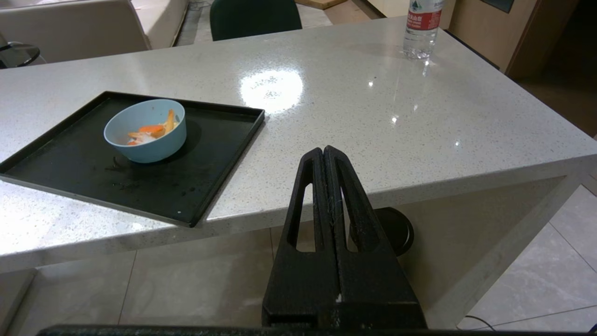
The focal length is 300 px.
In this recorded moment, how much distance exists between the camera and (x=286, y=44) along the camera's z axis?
76.0 cm

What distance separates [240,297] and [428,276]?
2.348ft

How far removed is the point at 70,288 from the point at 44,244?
3.886 ft

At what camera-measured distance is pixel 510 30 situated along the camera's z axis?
215.8 cm

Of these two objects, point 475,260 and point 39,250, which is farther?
point 475,260

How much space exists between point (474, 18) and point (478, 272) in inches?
96.70

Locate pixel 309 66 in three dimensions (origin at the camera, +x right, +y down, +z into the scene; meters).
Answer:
(0.022, -0.231, 0.672)

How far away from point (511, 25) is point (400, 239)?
207.4 centimetres

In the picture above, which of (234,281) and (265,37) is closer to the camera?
(265,37)

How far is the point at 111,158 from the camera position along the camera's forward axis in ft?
1.588

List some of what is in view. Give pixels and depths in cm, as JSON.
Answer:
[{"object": "dish", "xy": [154, 150], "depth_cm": 44.2}]

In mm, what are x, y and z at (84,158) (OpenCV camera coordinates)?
(-354, -18, 488)

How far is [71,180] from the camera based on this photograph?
0.455 meters

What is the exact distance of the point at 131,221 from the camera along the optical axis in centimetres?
39.9

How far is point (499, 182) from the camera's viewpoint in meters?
0.438

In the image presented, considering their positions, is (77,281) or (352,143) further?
(77,281)

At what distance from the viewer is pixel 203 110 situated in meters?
0.566

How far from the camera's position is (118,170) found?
0.464 meters
